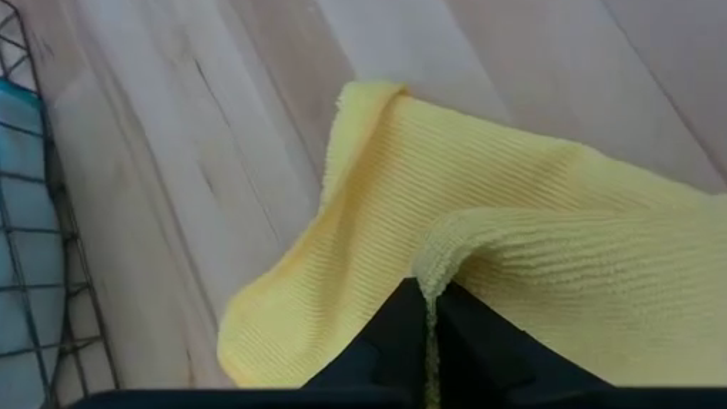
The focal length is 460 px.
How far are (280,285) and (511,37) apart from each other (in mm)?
126

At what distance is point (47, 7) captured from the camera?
275 millimetres

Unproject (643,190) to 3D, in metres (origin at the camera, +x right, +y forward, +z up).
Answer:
(0.086, 0.138, 0.004)

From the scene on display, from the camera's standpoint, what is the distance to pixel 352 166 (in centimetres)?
17.3

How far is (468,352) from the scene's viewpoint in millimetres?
70

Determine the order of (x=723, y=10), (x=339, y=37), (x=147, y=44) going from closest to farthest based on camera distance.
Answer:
(x=723, y=10) → (x=339, y=37) → (x=147, y=44)

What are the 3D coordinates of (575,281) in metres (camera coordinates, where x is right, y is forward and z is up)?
(0.052, 0.111, -0.019)

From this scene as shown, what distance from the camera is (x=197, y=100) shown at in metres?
0.225

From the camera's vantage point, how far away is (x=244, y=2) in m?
0.215

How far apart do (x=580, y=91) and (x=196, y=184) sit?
0.171 m

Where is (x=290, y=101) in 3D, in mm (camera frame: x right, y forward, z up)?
(-32, 202, 44)

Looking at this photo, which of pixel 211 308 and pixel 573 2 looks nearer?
pixel 573 2

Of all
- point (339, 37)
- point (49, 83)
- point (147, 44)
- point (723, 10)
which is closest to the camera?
point (723, 10)

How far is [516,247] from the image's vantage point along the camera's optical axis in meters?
0.109

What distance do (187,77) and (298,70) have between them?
0.064m

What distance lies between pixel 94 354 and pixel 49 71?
0.535 feet

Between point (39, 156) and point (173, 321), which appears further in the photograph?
point (39, 156)

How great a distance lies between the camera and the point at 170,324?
22.7cm

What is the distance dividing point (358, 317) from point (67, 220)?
0.188 metres

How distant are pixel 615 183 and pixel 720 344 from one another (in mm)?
54

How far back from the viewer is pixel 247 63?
213mm

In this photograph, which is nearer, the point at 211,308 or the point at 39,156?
the point at 211,308

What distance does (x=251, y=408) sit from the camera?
0.113ft
